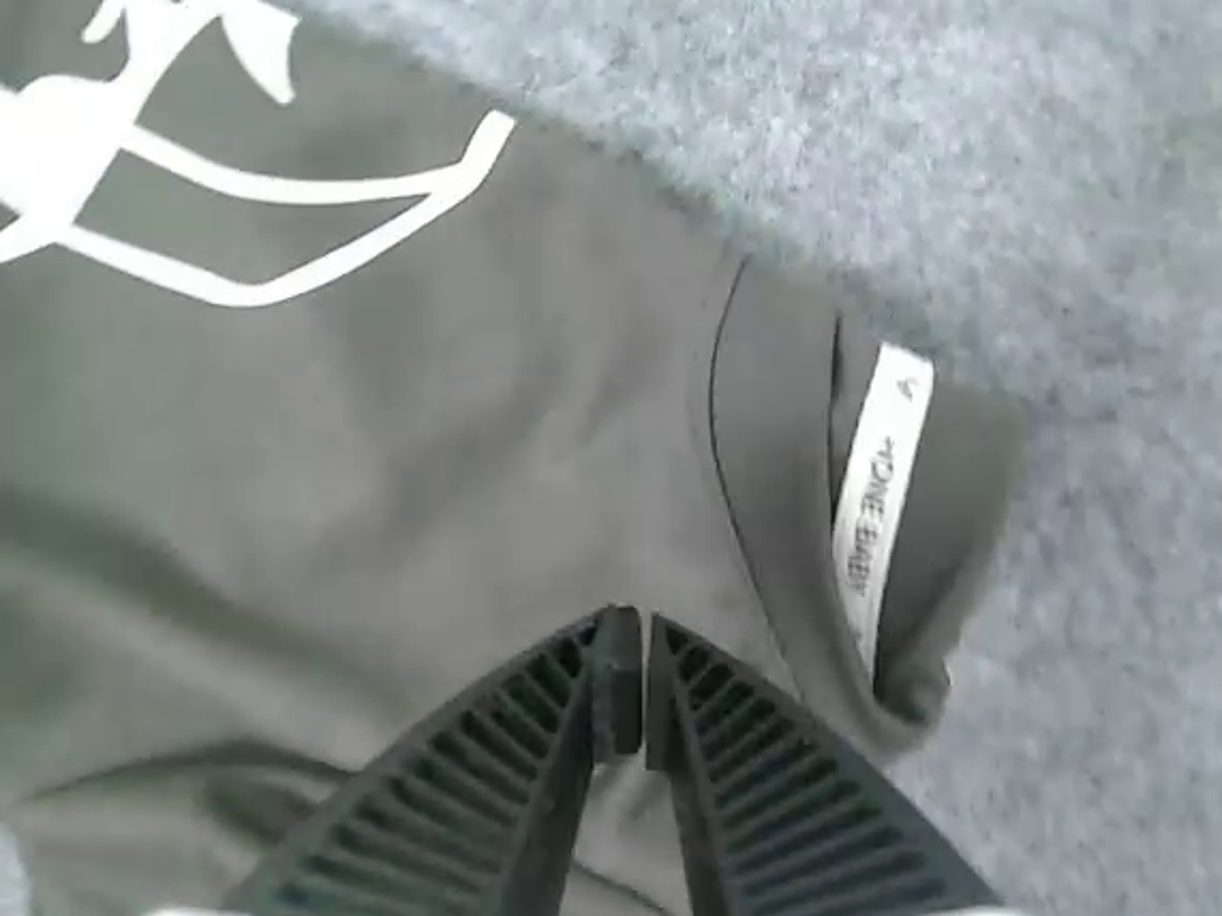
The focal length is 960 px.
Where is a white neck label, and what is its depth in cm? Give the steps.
Pixel: (878, 504)
Endpoints: (849, 628), (904, 349)
Size in pixels = √((904 − 849)² + (628 − 349)²) = 284 px
Physical size ≈ 5.4 cm
Distance from the camera = focal length × physical size / size in pixels = 960 × 5.4 / 284 = 18.3 cm
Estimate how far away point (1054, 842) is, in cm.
20.7
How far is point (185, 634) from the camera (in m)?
0.172
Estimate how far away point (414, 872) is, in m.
0.085
